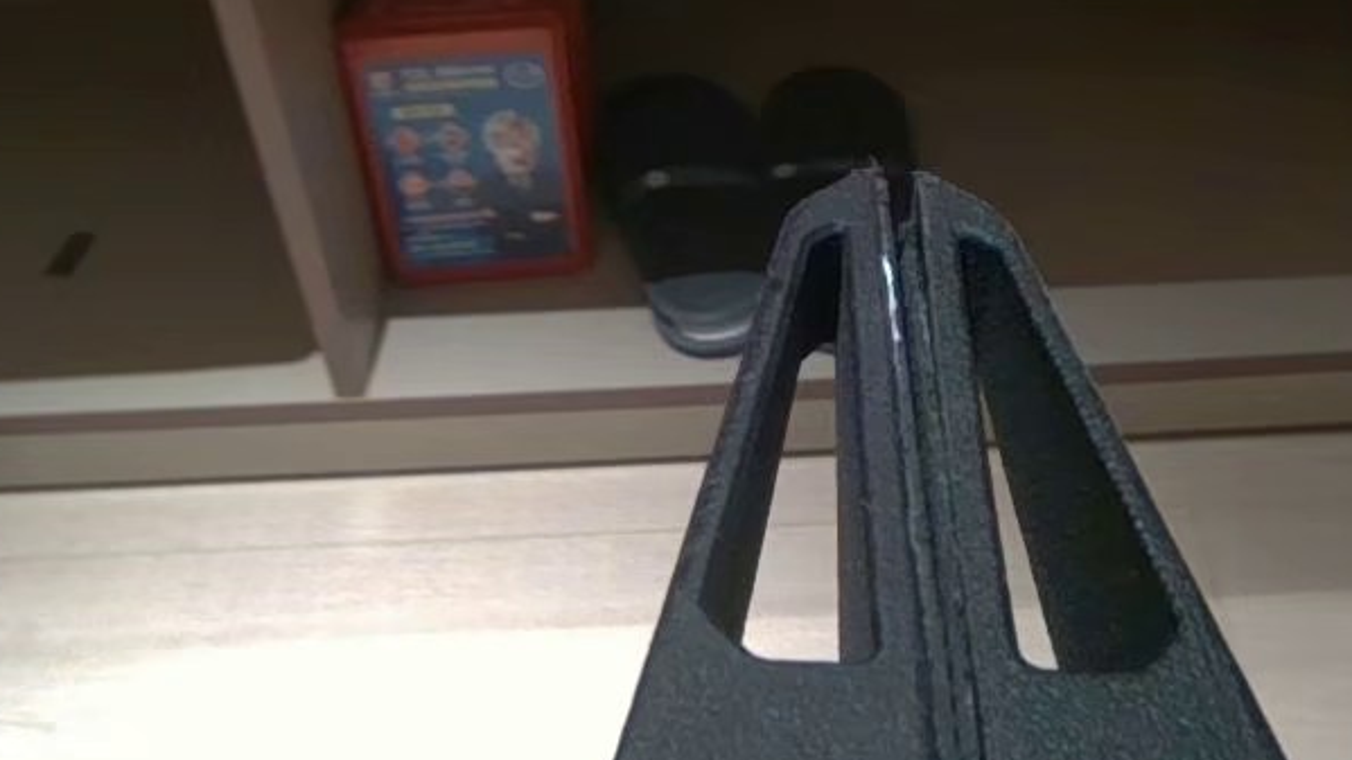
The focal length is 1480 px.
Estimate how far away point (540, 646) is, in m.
0.87
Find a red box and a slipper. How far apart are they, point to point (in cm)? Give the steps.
Red box: pixel (463, 30), depth ≈ 88.3 cm
Slipper: pixel (685, 183), depth ≈ 100.8 cm
Difference across the image ≈ 15.1 cm
Depth difference = 100.8 - 88.3 = 12.5 cm
Distance = √(difference across the image² + depth difference²) = √(15.1² + 12.5²) = 19.6 cm
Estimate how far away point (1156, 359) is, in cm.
93.0
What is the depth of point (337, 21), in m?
0.89
